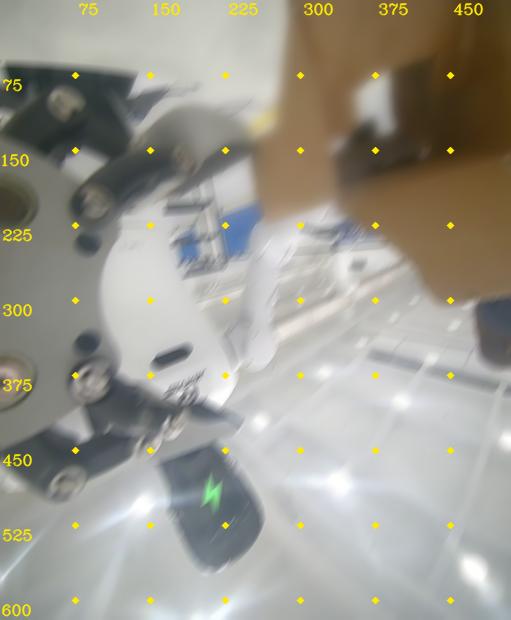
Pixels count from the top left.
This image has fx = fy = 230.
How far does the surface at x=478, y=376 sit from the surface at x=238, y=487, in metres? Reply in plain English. Just about 5.52 metres.
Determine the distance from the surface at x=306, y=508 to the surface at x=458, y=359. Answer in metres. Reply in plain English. The distance is about 4.01 metres.
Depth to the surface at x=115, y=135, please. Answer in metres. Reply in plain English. About 0.07 metres.
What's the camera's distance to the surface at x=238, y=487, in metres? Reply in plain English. It's 0.49 metres away.
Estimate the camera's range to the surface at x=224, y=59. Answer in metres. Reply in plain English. 0.30 metres or so.
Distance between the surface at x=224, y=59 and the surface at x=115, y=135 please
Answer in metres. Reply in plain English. It's about 0.39 metres.
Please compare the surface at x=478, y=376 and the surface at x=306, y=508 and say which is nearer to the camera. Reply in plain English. Pretty sure it's the surface at x=306, y=508.
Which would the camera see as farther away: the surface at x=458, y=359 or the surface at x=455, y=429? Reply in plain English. The surface at x=458, y=359 sits farther back.
